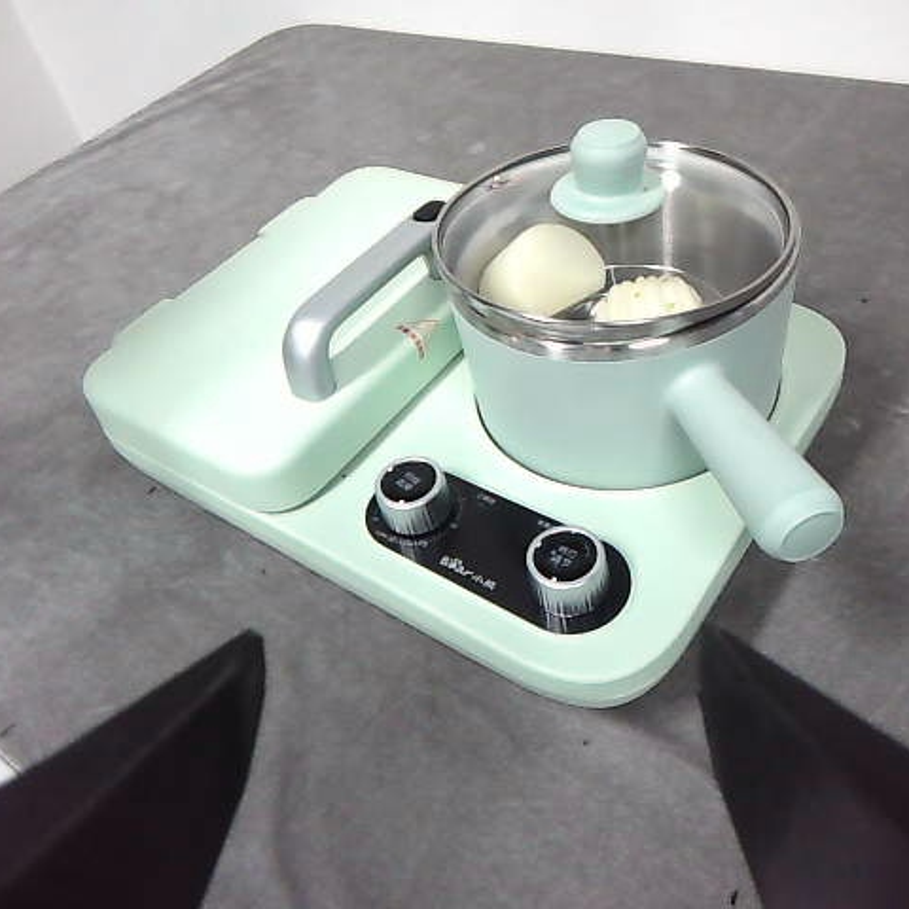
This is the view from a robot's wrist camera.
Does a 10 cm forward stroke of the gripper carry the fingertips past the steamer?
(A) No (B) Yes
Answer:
(A) No
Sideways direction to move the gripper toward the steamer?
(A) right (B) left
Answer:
(A) right
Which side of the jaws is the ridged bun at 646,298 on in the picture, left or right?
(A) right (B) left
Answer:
(A) right
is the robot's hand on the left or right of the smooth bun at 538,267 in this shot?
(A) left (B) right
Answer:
(A) left
